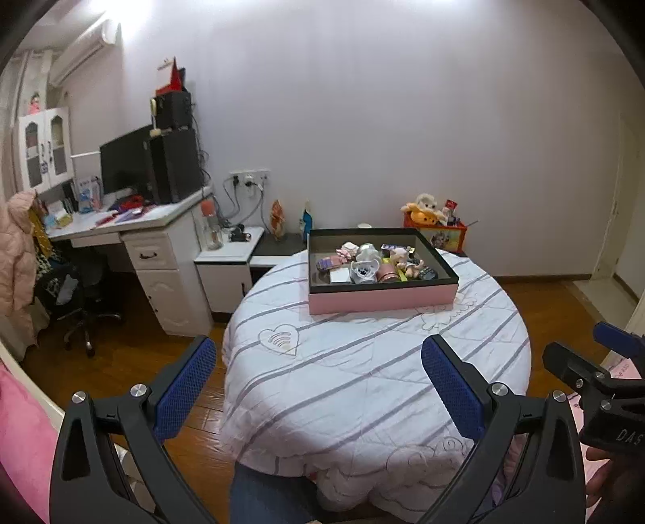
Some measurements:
Estimate depth: the spot at pixel (223, 263).
(A) 1.16 meters
(B) 2.19 meters

A

Does the spot at pixel (246, 462) appear closer to the camera than the spot at pixel (508, 307) in this picture?
(A) No
(B) Yes

B

Using depth, how far is the spot at pixel (286, 329) from the spot at pixel (520, 290)?
(A) 2.06 meters
(B) 3.31 meters

A

Estimate the distance between the camera and the spot at pixel (286, 329).
(A) 0.55 meters
(B) 0.39 meters

B

How far apart are the spot at pixel (246, 462) and the spot at pixel (350, 191) in real space, point to point?
(A) 2.26 meters
(B) 3.90 meters
(C) 0.76 meters
(D) 1.32 meters

D

Out of the spot at pixel (350, 191) and the spot at pixel (422, 447), which is closer in?
(A) the spot at pixel (422, 447)
(B) the spot at pixel (350, 191)

A

